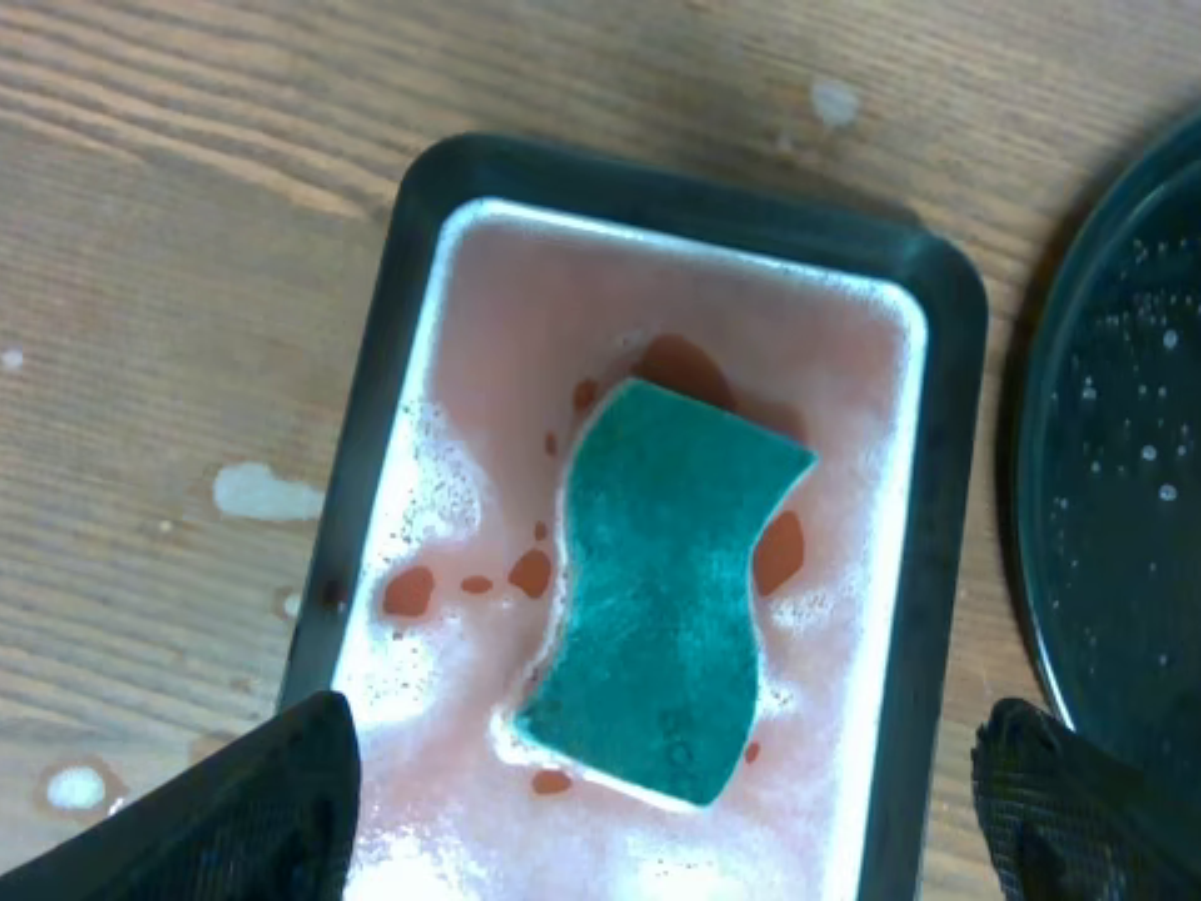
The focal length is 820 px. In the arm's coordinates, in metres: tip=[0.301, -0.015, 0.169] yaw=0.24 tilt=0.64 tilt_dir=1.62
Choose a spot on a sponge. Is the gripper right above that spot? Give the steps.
Sponge: at (669, 589)
Where the gripper would land: (595, 647)
Error right in the image ≈ 0.022 m
Error up in the image ≈ 0.017 m
Image right, in the arm's axes = (cos(yaw), sin(yaw)) = (cos(0.24), sin(0.24)) = (0.971, 0.238)
Image up, in the arm's axes = (-sin(yaw), cos(yaw)) = (-0.238, 0.971)
Move = error right × image right + error up × image up = 0.022 × (0.971, 0.238) + 0.017 × (-0.238, 0.971) = (0.017, 0.022) m
New position = tip + move = (0.301, -0.015) + (0.017, 0.022) = (0.318, 0.007) m
Distance to move = √(0.017² + 0.022²) = 0.028 m
Lined up (within 0.02 m)? 0.028 ≥ 0.02, so no
